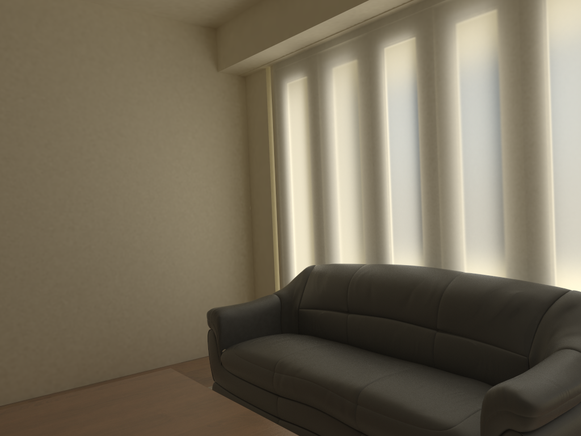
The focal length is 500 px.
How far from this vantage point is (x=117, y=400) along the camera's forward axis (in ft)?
7.43

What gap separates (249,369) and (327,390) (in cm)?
70

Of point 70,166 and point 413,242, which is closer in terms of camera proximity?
point 413,242

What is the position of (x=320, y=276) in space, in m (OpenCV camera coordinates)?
(0.21, 0.41, 3.55)

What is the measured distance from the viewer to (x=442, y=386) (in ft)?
7.59

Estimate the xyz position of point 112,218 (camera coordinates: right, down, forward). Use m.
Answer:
(-1.44, 0.00, 4.06)

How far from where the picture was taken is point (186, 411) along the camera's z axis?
2.11m

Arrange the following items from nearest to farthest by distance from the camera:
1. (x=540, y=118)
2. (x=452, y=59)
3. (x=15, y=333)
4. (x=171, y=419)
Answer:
(x=171, y=419)
(x=540, y=118)
(x=452, y=59)
(x=15, y=333)

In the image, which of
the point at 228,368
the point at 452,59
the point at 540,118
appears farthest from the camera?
the point at 228,368

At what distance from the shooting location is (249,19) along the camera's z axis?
4228mm

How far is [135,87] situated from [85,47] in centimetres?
47

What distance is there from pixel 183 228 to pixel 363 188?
1.70 metres

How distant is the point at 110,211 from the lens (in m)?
4.06

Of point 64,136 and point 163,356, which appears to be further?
point 163,356

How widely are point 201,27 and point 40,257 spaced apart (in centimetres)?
243

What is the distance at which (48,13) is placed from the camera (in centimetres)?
379

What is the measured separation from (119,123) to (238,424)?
292 cm

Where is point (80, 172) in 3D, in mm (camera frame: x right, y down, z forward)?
(-1636, -355, 3915)

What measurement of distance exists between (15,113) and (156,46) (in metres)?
1.29

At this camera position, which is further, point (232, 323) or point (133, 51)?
point (133, 51)

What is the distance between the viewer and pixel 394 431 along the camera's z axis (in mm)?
2155

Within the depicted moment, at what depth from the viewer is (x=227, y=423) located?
6.47 feet

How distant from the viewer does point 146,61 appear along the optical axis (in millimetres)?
4252
